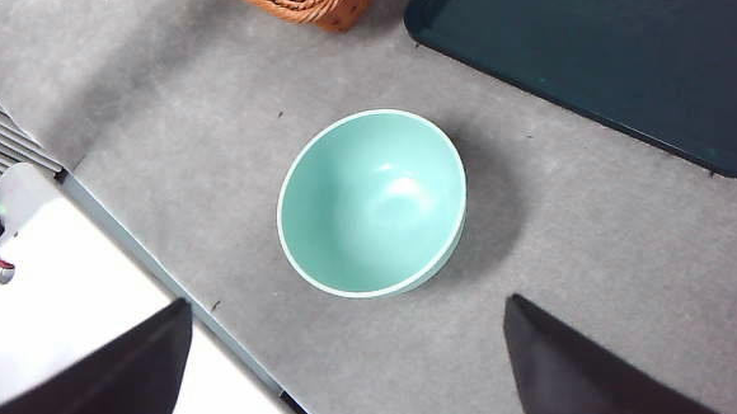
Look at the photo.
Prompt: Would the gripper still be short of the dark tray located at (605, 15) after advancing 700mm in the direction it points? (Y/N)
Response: N

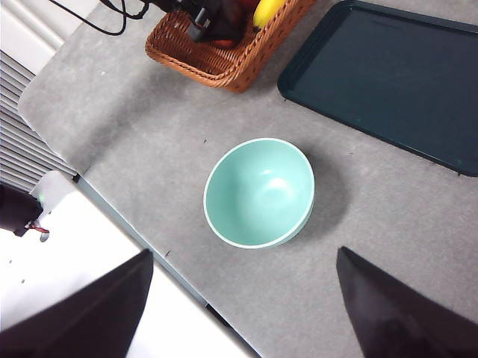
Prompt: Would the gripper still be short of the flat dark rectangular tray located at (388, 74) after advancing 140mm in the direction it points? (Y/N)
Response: Y

